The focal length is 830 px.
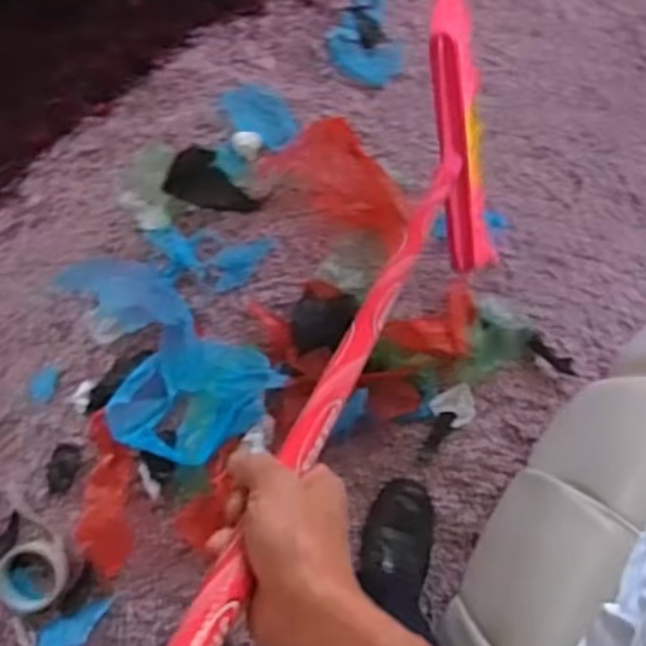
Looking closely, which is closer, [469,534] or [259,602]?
[259,602]

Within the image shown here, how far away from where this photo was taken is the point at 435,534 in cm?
116.3

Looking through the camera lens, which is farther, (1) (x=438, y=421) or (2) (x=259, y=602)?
(1) (x=438, y=421)

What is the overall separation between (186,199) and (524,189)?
0.481 metres

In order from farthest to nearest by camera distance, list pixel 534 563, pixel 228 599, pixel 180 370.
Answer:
pixel 180 370
pixel 534 563
pixel 228 599

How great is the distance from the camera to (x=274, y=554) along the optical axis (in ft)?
1.285

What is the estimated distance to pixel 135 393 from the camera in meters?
1.128

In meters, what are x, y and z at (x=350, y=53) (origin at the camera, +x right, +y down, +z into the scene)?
(0.041, -0.384, 1.192)

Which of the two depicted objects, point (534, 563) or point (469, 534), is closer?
point (534, 563)

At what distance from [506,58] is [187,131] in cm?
46.9

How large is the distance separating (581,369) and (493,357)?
0.129 meters

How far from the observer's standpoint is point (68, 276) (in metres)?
1.180

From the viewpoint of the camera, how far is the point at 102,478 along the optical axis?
116.3 cm

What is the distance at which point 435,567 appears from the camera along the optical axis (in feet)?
3.794

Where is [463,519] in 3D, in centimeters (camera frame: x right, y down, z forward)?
(20.0, 27.8, 116.2)

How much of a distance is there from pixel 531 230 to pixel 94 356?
644mm

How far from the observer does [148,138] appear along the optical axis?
1193 mm

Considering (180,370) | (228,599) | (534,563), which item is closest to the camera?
(228,599)

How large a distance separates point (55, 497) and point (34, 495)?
0.030m

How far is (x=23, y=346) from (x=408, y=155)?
1.980ft

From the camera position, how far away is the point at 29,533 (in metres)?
1.161

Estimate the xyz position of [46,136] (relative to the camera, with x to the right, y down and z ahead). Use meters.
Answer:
(-0.387, -0.261, 1.200)

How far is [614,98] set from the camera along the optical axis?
1.193 metres
